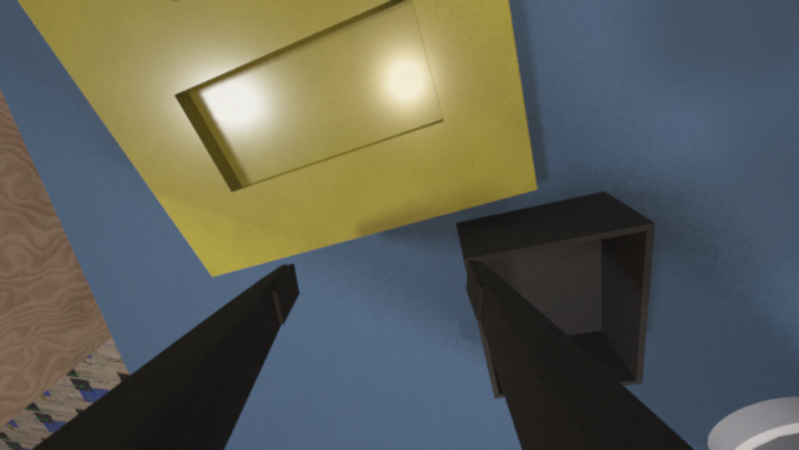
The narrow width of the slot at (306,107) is 5.2 cm.
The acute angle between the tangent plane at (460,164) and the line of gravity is 90°.
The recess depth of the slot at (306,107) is 1.1 cm.
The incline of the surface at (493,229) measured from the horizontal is 90°.
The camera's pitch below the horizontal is 64°.
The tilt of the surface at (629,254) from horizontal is 90°.
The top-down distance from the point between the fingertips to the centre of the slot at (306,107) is 8.0 cm.
